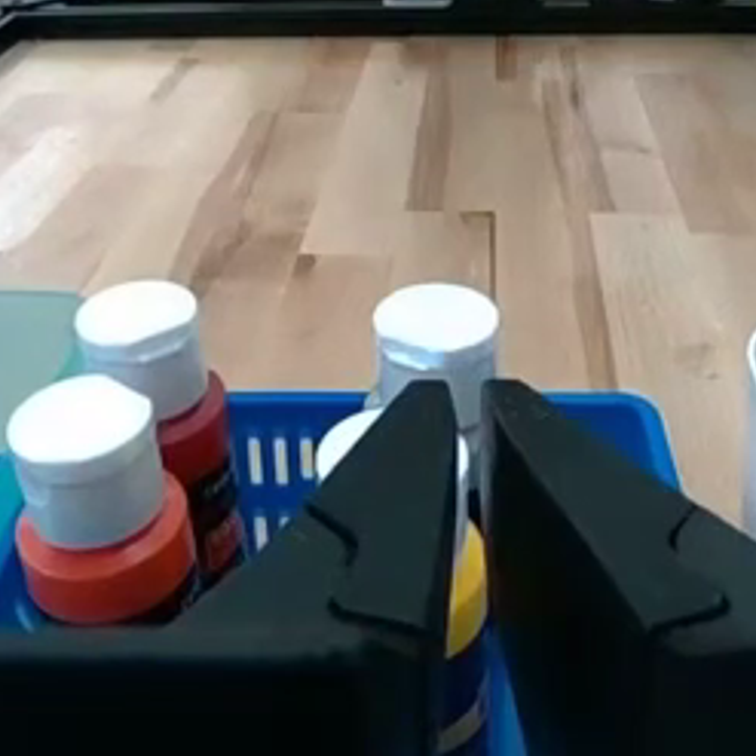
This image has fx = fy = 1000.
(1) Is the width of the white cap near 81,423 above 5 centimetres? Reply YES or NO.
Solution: NO.
